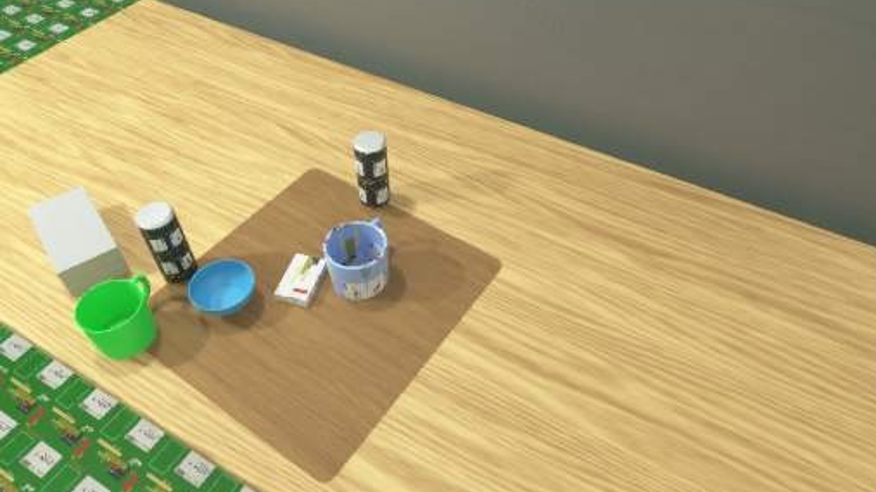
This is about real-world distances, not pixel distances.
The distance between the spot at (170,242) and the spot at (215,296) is 10.5 centimeters.
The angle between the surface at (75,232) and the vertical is 90°.
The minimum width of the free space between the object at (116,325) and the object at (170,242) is 2.5 centimeters.
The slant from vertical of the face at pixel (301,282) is 90°.
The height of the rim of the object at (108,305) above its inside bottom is 6.8 centimeters.
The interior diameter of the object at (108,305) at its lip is 8.6 centimeters.
